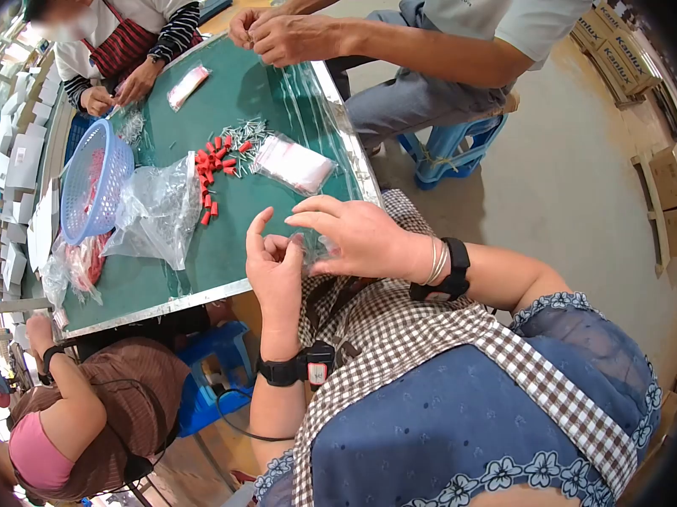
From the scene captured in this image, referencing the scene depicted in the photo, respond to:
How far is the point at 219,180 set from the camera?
394 mm

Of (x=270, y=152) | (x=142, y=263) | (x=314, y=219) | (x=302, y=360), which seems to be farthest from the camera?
(x=142, y=263)

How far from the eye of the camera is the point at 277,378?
291 millimetres

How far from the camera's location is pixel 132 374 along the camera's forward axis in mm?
457

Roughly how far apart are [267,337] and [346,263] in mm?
130

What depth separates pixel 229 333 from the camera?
3.191 ft

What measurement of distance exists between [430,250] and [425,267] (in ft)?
0.067

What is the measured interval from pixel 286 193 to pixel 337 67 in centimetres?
56.1

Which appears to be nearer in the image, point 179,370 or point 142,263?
point 142,263

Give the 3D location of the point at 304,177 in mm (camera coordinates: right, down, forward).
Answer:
(-47, -107, 351)

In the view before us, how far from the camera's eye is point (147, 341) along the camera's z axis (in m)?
0.574

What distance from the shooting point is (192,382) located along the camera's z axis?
0.696 meters

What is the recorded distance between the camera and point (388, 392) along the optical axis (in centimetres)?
19.5

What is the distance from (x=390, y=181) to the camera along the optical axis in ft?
3.587

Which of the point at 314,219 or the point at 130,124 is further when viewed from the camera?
the point at 130,124

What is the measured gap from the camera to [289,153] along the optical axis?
0.357m

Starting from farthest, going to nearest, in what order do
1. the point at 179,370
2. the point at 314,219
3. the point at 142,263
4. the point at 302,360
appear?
the point at 179,370
the point at 142,263
the point at 302,360
the point at 314,219

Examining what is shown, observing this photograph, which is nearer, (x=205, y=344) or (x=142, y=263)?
(x=142, y=263)

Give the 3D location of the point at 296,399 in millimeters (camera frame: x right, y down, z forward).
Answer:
(-54, 195, 304)

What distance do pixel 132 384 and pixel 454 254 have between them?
78.7 centimetres

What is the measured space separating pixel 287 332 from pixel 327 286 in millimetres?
277

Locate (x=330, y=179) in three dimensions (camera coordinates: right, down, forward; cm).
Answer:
(-1.0, -10.9, 37.0)

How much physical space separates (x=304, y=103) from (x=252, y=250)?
10.46 inches
